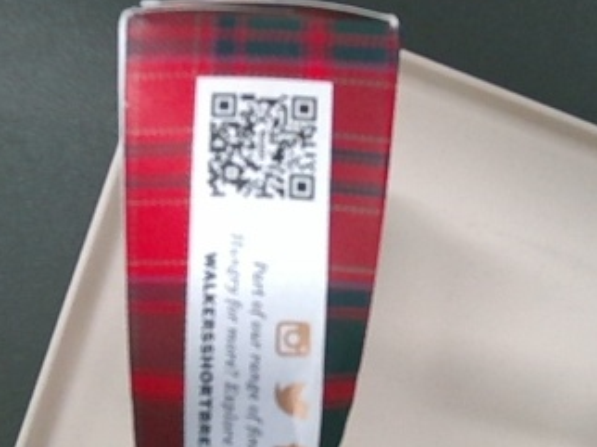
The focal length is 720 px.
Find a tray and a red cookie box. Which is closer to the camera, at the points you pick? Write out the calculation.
Tray: pixel (584, 334), depth ≈ 28.2 cm
Red cookie box: pixel (251, 334), depth ≈ 9.3 cm
Comparison: 9.3 < 28.2
Closer: red cookie box
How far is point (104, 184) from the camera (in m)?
0.261
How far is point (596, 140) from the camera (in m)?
0.278
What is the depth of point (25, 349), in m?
0.261
